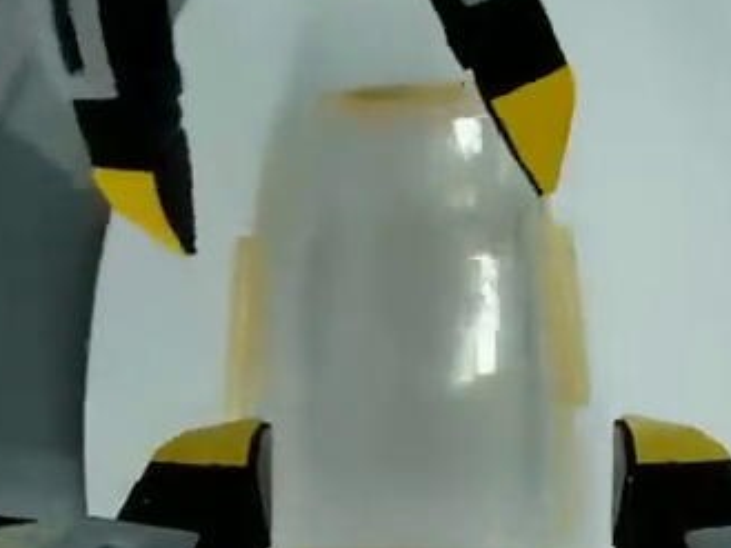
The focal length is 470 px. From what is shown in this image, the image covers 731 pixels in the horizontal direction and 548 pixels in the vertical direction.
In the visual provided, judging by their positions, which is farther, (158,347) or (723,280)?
(158,347)

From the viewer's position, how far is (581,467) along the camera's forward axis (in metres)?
0.186

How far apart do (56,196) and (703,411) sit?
40.6cm

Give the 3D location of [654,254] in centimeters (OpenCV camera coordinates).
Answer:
(14.2, -0.6, 20.2)

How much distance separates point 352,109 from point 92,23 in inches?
7.52

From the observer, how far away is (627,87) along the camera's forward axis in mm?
229

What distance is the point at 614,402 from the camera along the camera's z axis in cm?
19.0

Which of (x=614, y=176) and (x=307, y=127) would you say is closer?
(x=614, y=176)

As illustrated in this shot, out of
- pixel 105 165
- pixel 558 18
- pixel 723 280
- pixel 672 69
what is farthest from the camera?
pixel 558 18

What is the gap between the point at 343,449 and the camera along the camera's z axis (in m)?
0.213

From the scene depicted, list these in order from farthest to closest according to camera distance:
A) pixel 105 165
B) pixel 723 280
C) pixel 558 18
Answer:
1. pixel 558 18
2. pixel 723 280
3. pixel 105 165

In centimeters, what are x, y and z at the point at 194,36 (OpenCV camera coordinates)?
(-13.9, -17.6, 31.6)

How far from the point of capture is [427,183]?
0.239 metres

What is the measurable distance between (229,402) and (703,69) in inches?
13.40

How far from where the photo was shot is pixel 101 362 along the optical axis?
0.255 meters

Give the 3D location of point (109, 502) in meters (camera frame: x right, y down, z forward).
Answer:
(-0.157, 0.142, 0.231)

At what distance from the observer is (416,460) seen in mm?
205

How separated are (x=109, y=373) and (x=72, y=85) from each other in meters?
0.202

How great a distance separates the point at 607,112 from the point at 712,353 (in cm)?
14.5

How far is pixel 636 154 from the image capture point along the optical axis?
21.7cm

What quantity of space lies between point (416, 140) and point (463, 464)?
0.168 m

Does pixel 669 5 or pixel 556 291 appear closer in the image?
pixel 556 291

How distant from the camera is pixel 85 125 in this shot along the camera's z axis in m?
0.111
